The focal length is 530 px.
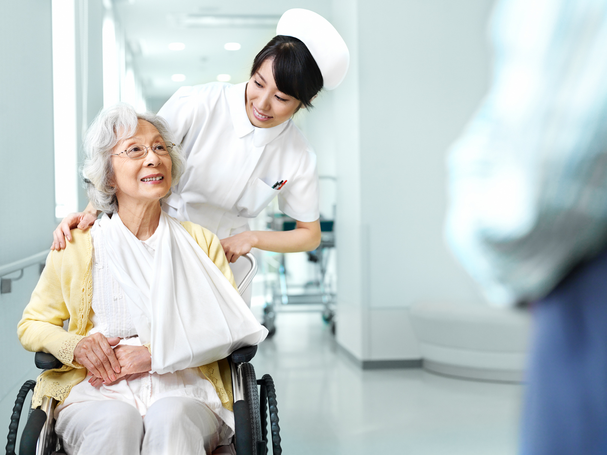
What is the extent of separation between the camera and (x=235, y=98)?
1.79m

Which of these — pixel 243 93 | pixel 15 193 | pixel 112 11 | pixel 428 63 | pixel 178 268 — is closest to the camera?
pixel 178 268

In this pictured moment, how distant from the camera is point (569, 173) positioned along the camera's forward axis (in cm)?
41

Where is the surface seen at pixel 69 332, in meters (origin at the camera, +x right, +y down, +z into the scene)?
(-0.61, 0.27, 1.38)

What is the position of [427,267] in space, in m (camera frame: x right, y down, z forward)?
(0.85, 0.27, 3.69)

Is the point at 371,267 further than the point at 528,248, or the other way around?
the point at 371,267

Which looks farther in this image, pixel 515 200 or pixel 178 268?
pixel 178 268

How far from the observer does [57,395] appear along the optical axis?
1311 mm

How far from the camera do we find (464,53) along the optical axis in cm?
366

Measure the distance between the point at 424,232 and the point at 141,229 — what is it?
250cm

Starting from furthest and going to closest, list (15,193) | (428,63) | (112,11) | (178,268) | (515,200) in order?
(112,11) → (428,63) → (15,193) → (178,268) → (515,200)

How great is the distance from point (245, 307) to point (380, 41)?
2737 mm

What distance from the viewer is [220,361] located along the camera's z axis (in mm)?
1515

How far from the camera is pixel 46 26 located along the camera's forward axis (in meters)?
3.14

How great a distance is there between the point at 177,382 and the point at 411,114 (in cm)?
277

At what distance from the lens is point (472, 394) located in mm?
3166

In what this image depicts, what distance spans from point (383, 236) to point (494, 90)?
10.6ft

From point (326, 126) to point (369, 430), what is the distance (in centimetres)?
465

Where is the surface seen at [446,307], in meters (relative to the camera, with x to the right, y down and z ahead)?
(0.92, 0.52, 3.46)

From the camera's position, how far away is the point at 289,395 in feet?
10.4

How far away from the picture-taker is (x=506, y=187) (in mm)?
434

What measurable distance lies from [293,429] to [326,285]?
282cm
